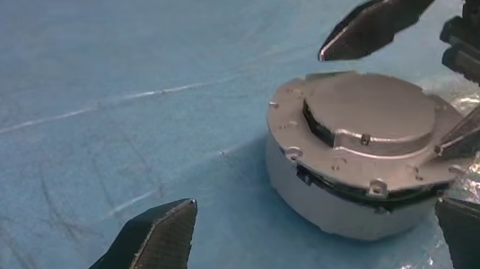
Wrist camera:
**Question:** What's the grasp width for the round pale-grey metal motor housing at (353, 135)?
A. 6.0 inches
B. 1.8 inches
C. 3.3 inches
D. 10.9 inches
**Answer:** C.

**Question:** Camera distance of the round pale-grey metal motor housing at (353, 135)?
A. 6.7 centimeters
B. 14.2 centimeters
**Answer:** B.

